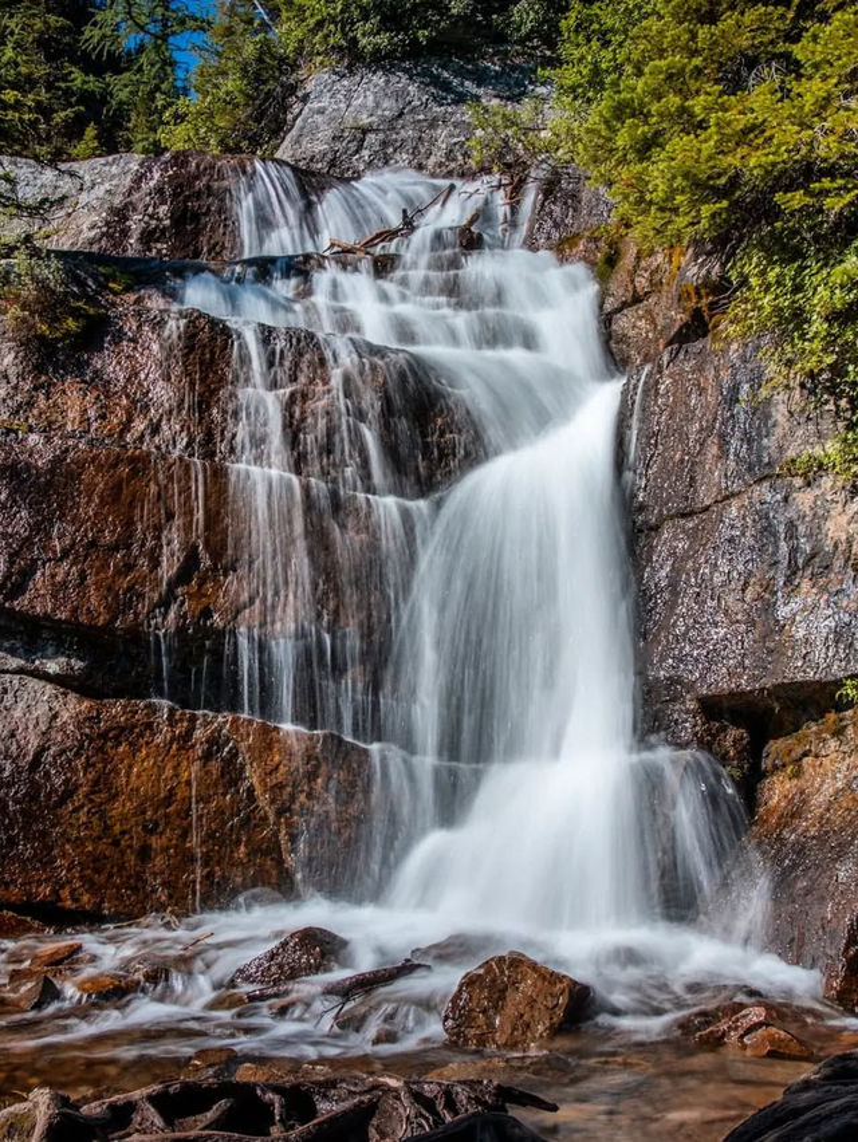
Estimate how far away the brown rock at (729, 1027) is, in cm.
470.7
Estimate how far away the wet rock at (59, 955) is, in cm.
624.6
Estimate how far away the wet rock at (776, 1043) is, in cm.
446.9
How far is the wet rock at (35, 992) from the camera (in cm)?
543.0
